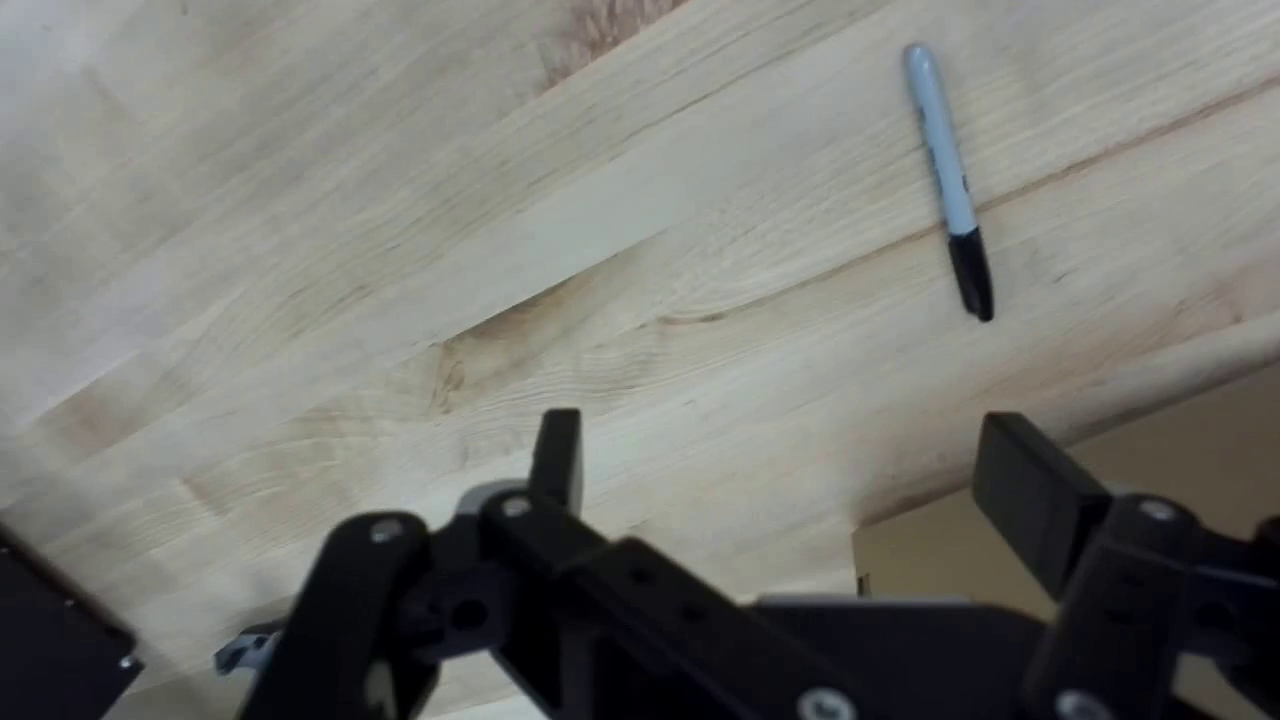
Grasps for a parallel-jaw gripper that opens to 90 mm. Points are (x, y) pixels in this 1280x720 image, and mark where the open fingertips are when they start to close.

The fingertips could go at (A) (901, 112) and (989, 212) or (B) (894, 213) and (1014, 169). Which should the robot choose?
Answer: B

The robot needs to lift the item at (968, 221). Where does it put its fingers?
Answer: [[915, 205], [994, 179]]

